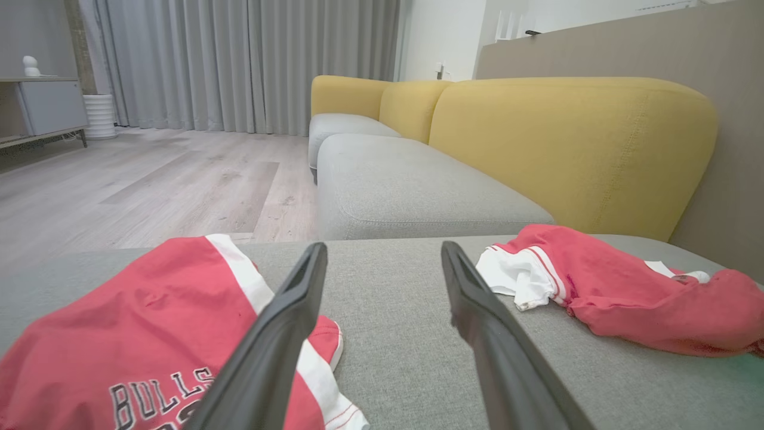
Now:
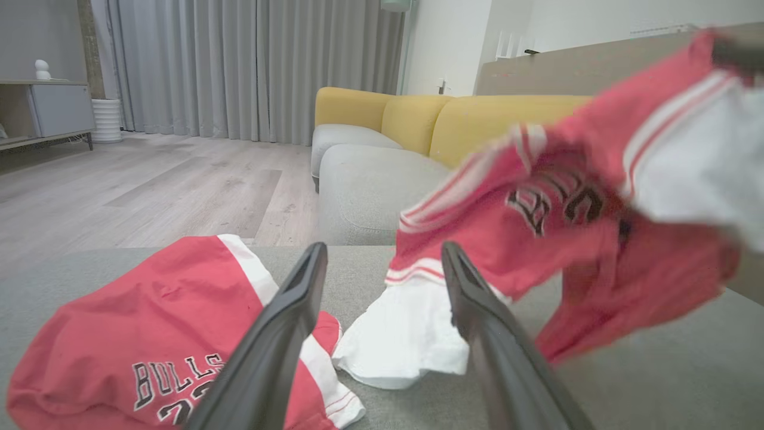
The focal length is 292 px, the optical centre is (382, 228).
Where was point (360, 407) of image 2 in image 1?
[363, 422]
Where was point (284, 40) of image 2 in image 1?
[277, 27]
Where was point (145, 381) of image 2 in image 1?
[125, 405]
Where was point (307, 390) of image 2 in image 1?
[304, 406]
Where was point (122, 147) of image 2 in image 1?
[116, 143]
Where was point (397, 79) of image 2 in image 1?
[394, 64]
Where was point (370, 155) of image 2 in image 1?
[369, 144]
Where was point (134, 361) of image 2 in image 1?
[112, 383]
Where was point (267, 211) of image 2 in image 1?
[265, 204]
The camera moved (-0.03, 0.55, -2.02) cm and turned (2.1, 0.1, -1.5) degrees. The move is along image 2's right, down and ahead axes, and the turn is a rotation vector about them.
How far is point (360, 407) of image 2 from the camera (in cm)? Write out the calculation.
In image 1: (363, 422)
Lens distortion: small
Without the rotation = (363, 422) rotated by (-2.1, -0.1, 1.5) degrees = (357, 437)
Parallax in y = 437 − 407 = 30 px
Pixels from centre = 437 − 228 = 209 px
Depth = (focal length × move down − pixels from centre × move ahead) / parallax = (292 × 0.55 − 209 × (-2.02)) / 30 = (160.6 − (-422.18)) / 30 = 582.78 / 30 = 19.4 cm
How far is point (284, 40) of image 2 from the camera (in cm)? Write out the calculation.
In image 1: (277, 27)
Lens distortion: small
Without the rotation = (277, 27) rotated by (-2.1, -0.1, 1.5) degrees = (284, 40)
Parallax in x = 284 − 284 = 0 px, too small to triangulate
Depth ≈ 299.8 cm
